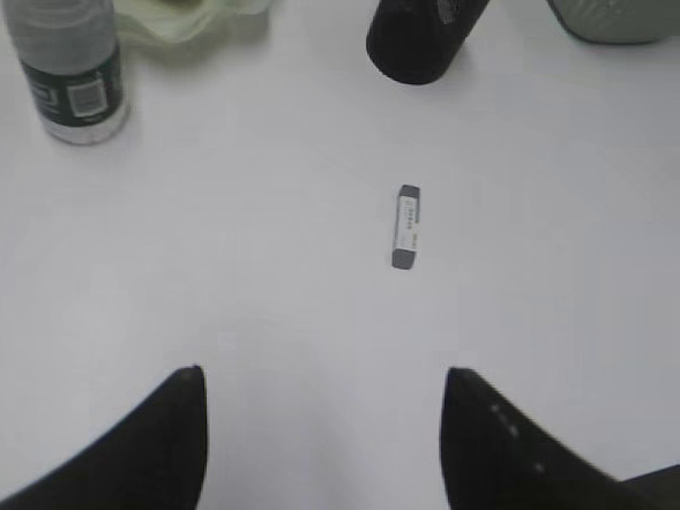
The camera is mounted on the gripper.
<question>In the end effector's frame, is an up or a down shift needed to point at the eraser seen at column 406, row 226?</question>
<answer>In the gripper frame, pointing straight at the eraser seen at column 406, row 226 requires the gripper to move down.</answer>
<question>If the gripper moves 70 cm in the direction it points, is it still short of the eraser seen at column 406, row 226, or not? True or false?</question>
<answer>False.</answer>
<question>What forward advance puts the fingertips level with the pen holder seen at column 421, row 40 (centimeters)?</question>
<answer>37.8 cm ahead.</answer>
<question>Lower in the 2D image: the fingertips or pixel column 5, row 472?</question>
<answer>In the 2D image, pixel column 5, row 472 appears lower than the fingertips.</answer>
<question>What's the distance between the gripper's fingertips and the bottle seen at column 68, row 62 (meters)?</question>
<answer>Approximately 0.284 m.</answer>
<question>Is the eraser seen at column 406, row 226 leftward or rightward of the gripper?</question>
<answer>Easy: right.</answer>
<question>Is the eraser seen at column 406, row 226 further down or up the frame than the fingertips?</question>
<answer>The eraser seen at column 406, row 226 is further up in the frame.</answer>
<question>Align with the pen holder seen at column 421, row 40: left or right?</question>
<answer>The answer is right.</answer>
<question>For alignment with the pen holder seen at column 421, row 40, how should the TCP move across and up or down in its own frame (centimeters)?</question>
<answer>The gripper should go 8.2 cm to the right and 7.0 cm up.</answer>
